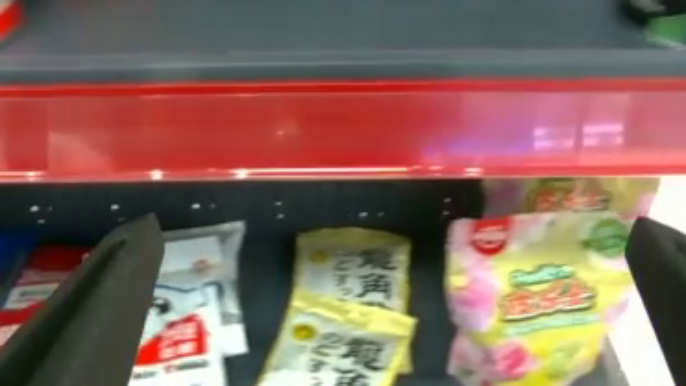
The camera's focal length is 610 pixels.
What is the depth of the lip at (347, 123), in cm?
25.2
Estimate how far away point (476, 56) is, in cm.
24.2
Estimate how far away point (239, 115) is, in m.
0.251
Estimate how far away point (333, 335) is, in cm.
62.8
